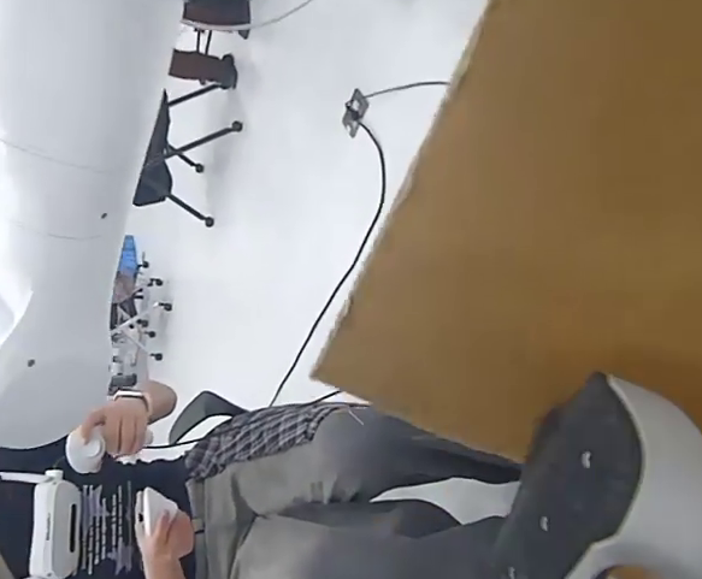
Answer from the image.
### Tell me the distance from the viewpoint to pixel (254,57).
around 117.6 inches

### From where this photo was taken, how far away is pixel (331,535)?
around 31.0 inches

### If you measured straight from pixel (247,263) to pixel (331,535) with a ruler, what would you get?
around 79.7 inches

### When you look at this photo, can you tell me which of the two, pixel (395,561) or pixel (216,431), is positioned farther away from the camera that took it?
pixel (216,431)

